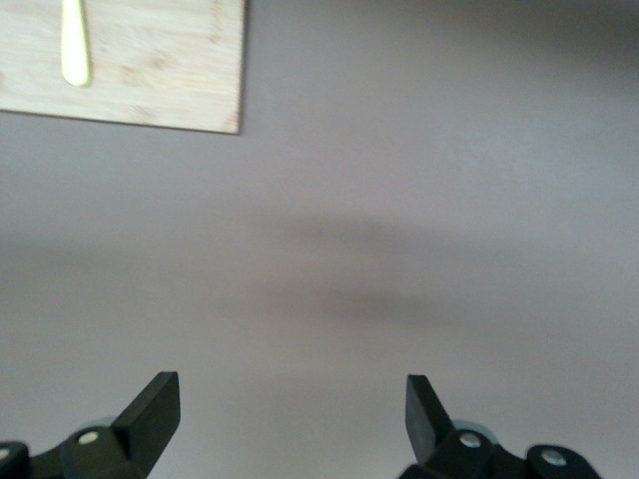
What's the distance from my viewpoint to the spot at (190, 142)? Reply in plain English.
The distance from the camera to the spot at (190, 142) is 0.431 metres.
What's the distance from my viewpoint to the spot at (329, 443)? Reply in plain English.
The distance from the camera to the spot at (329, 443) is 0.537 metres.
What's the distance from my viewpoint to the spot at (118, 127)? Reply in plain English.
The distance from the camera to the spot at (118, 127) is 0.420 metres.
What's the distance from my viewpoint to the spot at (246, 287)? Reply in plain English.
The distance from the camera to the spot at (246, 287) is 0.475 metres.
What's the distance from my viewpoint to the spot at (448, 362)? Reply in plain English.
The distance from the camera to the spot at (448, 362) is 0.525 metres.
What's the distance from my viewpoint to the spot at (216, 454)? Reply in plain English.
The distance from the camera to the spot at (216, 454) is 0.524 metres.
